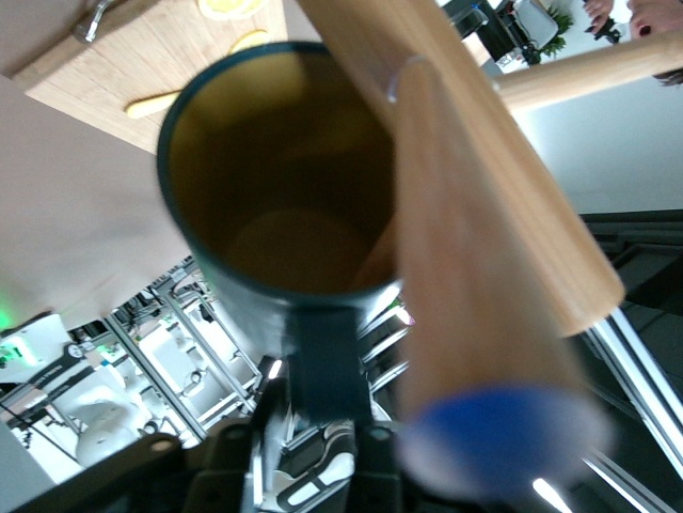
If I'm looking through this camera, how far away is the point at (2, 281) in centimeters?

about 66.7 cm

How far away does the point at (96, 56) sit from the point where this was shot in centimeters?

about 33.9 cm

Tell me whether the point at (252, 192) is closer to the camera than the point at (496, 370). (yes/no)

no

